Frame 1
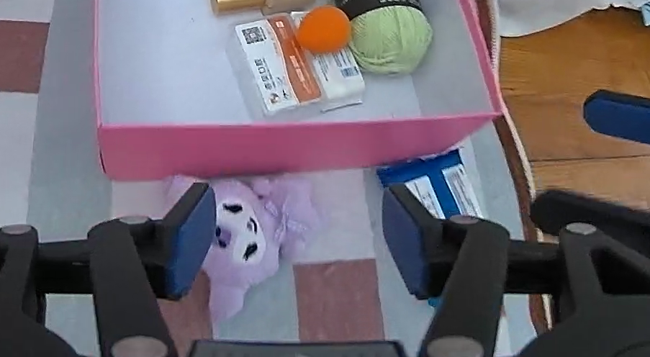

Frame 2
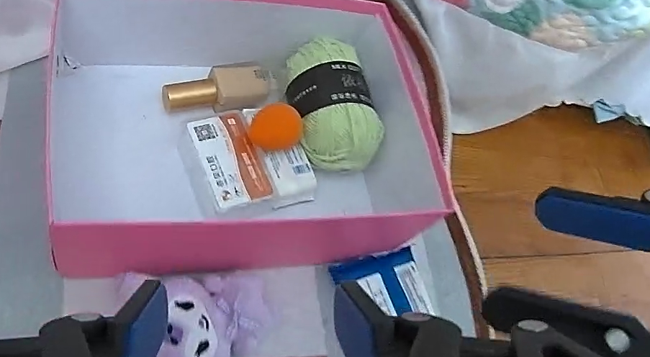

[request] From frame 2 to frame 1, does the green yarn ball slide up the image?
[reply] Yes.
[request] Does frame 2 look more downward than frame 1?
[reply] No.
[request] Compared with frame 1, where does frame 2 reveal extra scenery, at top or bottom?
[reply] Top.
